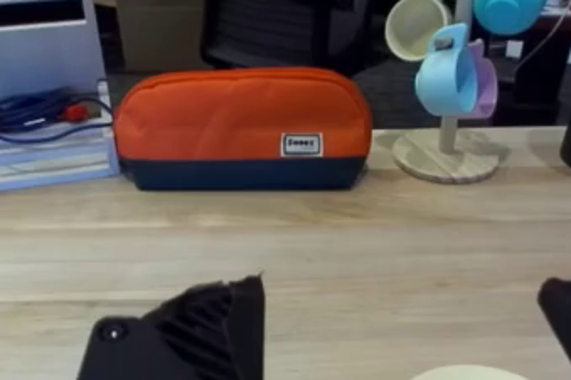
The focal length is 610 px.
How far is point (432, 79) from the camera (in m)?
0.515
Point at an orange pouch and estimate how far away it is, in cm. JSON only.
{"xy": [256, 128], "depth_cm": 54.3}
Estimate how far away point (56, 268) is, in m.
0.478
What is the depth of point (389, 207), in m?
0.541
